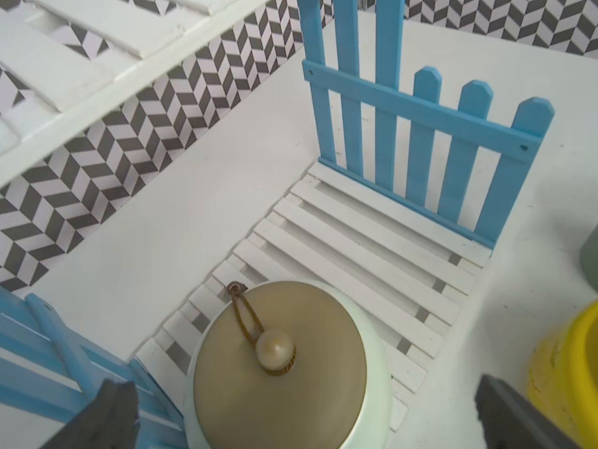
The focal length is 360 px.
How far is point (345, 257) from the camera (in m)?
0.375
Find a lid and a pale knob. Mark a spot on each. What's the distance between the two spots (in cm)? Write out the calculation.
Lid: pixel (276, 417), depth ~ 19.7 cm
Pale knob: pixel (276, 347), depth ~ 20.4 cm
Difference across the image ~ 3.3 cm
Depth difference = 20.4 - 19.7 = 0.7 cm
Total distance = sqrt(difference across the image**2 + depth difference**2) = sqrt(3.3**2 + 0.7**2) = 3.4 cm
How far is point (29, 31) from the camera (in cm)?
14.6
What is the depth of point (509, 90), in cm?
50.0
